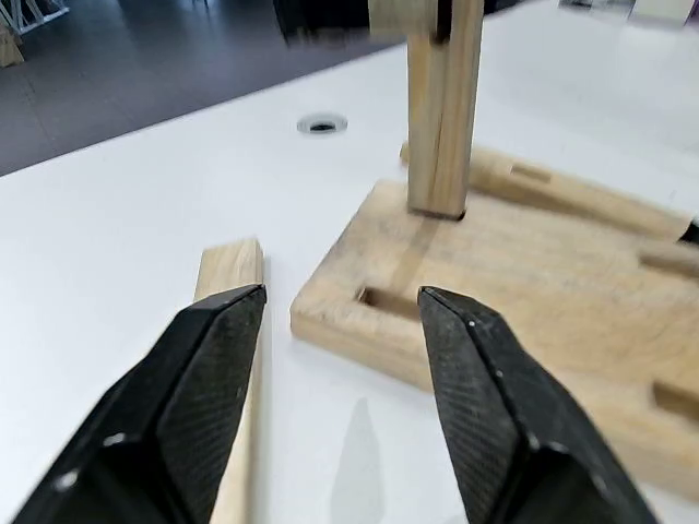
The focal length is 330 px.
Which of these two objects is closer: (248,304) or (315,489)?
(248,304)

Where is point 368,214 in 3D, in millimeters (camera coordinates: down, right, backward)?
(-47, 14, -241)

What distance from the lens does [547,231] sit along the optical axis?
23.2 centimetres

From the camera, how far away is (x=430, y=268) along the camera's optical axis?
0.205 m

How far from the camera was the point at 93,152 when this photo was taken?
0.360m

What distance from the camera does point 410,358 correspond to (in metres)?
0.168

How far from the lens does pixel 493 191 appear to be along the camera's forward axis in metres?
0.288

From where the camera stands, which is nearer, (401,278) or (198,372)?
(198,372)

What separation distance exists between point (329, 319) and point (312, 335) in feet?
0.068

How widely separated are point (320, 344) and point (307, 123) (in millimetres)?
321

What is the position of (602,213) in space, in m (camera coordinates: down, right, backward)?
(-0.050, 0.192, -0.252)

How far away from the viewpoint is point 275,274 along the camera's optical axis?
239 millimetres

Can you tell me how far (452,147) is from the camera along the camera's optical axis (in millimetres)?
206

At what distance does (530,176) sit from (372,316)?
204mm

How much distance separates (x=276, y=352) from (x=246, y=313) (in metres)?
0.114

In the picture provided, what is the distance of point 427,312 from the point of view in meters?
0.094

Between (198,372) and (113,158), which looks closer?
(198,372)

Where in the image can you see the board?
(514, 318)
